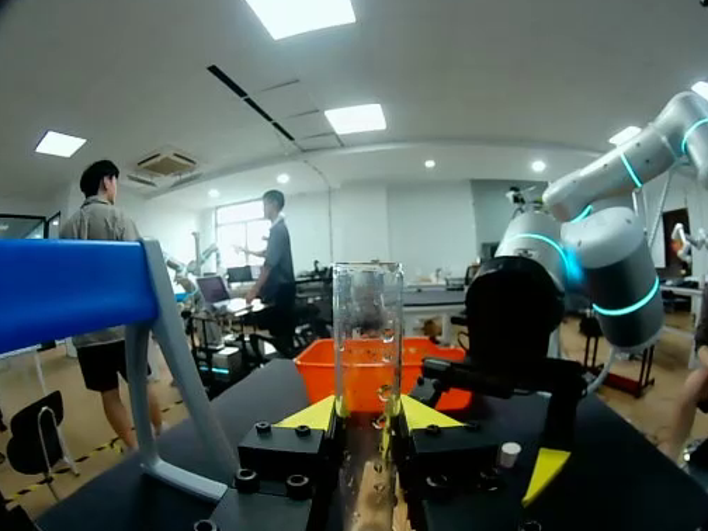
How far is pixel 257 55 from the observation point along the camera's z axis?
1798 mm

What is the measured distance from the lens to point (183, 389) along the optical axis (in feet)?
0.69

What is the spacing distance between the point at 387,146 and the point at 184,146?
2.61 meters

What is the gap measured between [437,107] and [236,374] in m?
3.31

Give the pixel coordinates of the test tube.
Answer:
[365, 343]

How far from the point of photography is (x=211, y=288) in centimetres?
208.3

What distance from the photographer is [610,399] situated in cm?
135.0

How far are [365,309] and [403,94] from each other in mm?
3069

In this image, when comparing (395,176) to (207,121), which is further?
(395,176)

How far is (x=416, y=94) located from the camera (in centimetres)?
257.4

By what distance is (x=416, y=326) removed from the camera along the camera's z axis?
401.7cm

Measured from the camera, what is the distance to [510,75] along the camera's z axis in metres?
2.02

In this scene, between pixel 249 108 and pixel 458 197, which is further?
pixel 458 197

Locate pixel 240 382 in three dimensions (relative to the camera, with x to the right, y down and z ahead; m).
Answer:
(-0.241, 0.243, 0.564)

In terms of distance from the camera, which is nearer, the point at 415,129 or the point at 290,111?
the point at 290,111

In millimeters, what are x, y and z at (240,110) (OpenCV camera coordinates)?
(-1147, -1585, 2578)

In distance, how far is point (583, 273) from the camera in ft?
0.88

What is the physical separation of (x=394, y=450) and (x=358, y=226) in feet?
17.44
